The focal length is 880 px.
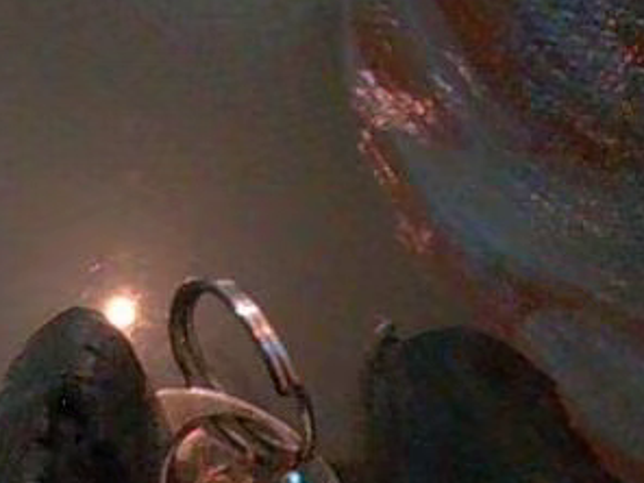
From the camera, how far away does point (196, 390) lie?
0.103 meters

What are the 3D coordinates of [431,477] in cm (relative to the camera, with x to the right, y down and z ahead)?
(0.9, 2.1, 7.8)

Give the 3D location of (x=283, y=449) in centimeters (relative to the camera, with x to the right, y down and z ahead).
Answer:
(-0.4, 2.3, 9.8)

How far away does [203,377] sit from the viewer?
0.363 feet

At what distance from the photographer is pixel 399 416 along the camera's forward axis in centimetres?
8.4

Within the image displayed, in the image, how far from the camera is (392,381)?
8.8cm

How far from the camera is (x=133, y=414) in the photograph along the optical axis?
0.082 m

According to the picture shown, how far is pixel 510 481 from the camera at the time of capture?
71 mm

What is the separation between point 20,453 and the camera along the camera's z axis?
2.55 inches

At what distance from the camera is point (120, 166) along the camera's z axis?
12.5 cm

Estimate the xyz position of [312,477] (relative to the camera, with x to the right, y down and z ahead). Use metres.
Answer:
(-0.001, 0.026, 0.097)

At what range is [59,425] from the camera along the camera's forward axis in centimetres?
6.9
